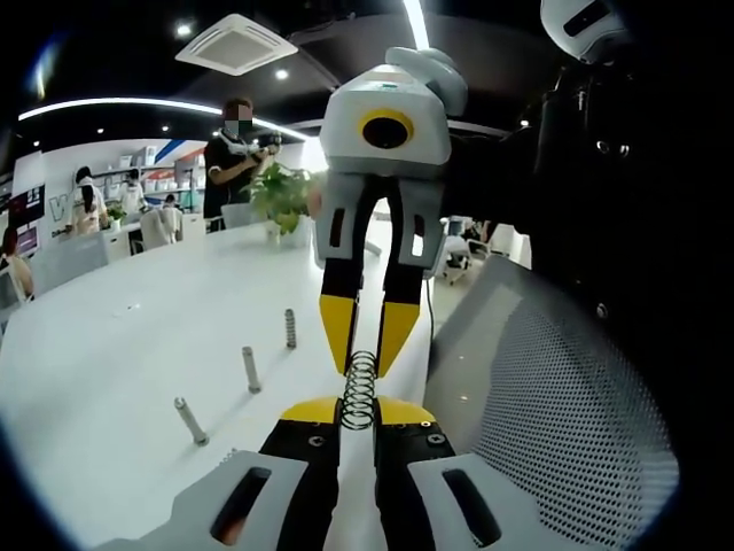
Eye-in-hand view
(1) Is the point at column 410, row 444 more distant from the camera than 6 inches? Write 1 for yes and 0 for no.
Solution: 0
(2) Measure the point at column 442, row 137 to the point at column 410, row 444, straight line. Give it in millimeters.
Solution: 140 millimeters
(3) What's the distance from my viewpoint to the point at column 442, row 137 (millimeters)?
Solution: 108 millimeters
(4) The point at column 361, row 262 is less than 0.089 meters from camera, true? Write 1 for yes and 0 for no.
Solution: 0
